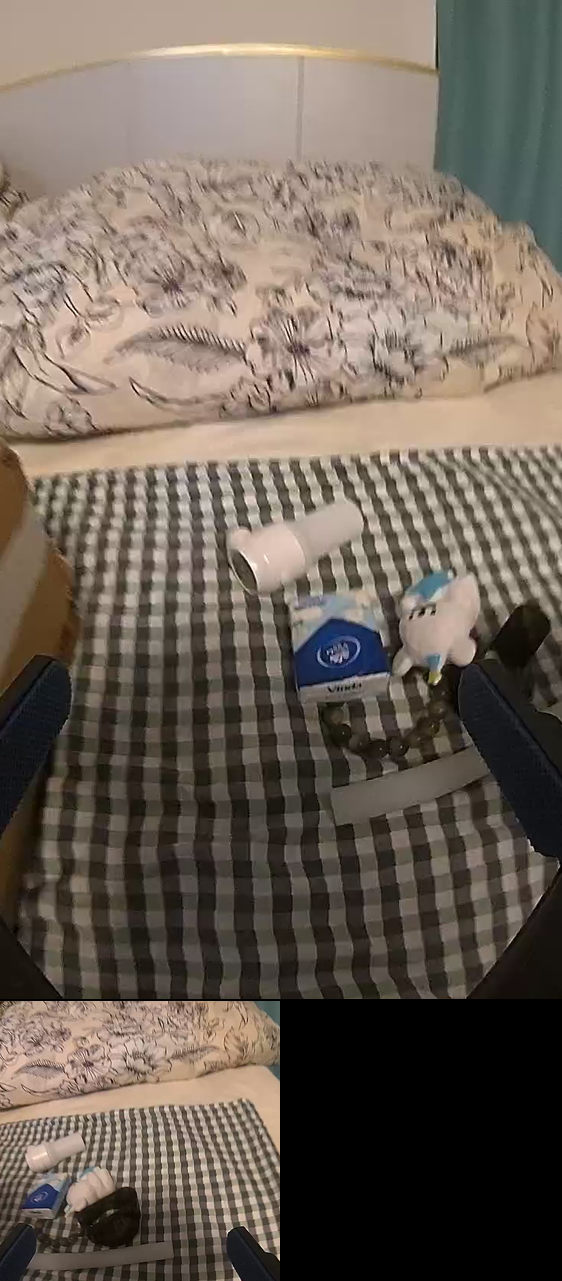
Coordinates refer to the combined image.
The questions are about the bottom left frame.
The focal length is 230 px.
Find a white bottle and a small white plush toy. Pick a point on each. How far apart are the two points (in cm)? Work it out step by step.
White bottle: pixel (54, 1151), depth ~ 35.5 cm
Small white plush toy: pixel (91, 1189), depth ~ 27.7 cm
Difference in the image plane ~ 9.0 cm
Depth difference = 35.5 - 27.7 = 7.8 cm
Total distance = sqrt(difference in the image plane**2 + depth difference**2) = sqrt(9.0**2 + 7.8**2) = 11.9 cm
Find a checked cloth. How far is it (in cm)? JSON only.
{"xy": [207, 1148], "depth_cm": 33.4}
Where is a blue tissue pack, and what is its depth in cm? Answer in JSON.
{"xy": [45, 1199], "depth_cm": 28.8}
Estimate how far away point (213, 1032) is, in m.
0.465
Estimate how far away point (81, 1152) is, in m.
0.381
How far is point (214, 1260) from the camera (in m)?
0.225
